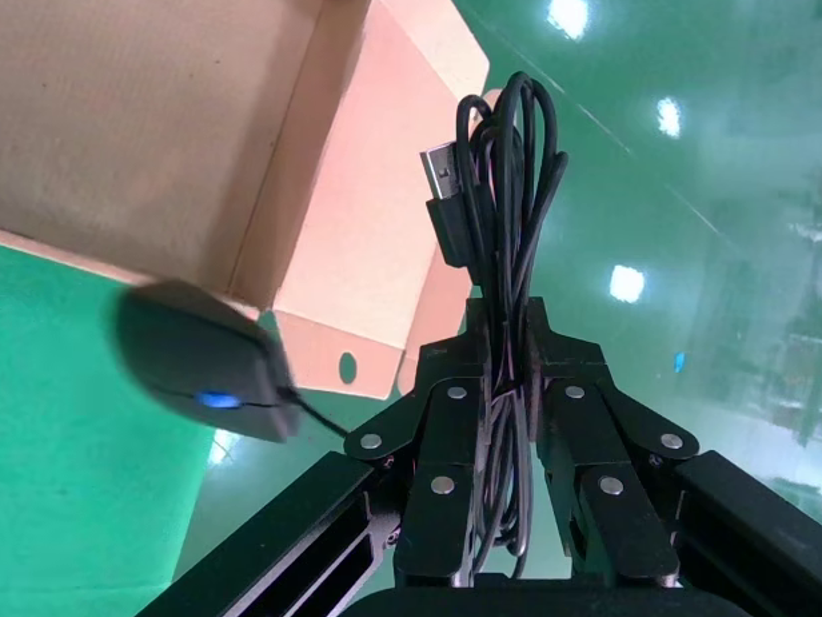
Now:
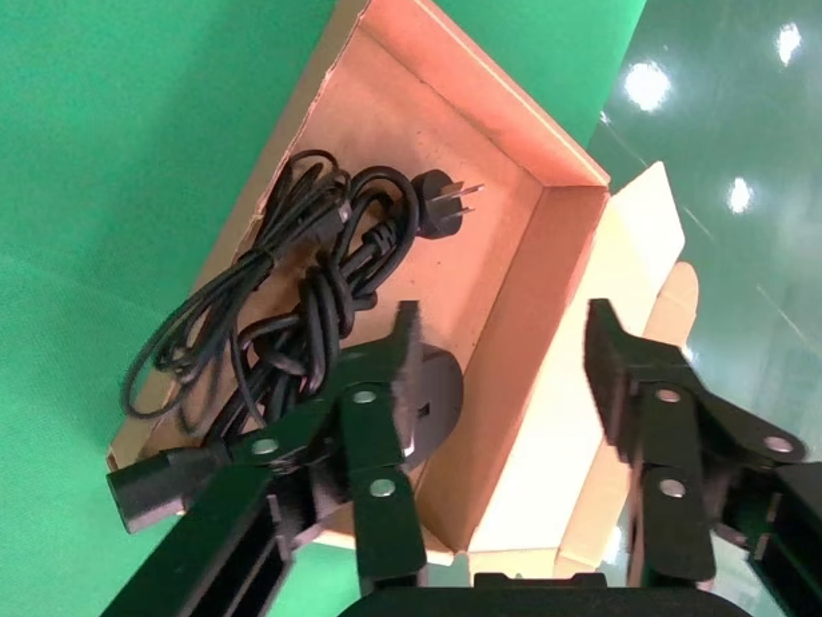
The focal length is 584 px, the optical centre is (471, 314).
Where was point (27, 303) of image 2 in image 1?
out of view
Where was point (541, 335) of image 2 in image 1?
[323, 126]
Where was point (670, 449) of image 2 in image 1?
on the gripper
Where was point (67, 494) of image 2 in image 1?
out of view
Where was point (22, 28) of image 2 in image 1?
out of view
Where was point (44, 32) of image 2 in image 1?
out of view
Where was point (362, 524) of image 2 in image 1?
on the gripper
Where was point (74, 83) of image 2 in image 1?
out of view
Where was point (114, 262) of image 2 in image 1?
out of view
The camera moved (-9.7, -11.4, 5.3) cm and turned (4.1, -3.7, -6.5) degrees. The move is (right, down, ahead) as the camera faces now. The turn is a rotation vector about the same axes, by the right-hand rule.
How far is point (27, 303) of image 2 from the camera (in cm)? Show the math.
Same point in image 1: out of view, so can't triangulate
Depth ≈ 21.2 cm
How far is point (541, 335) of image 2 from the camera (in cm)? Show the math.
Same point in image 1: (323, 126)
Lens distortion: small
Corrected for the turn = (323, 126) rotated by (-4.1, 3.7, 6.5) degrees = (384, 160)
Parallax in y = 160 - 335 = -175 px
Pixels from centre = 160 - 314 = -154 px
Depth = (focal length * move down - pixels from centre * move ahead) / parallax = (584 * (-11.4) - (-154) * 5.3) / (-175) = (-6657.6 - (-816.2)) / (-175) = -5841.4 / (-175) = 33.4 cm
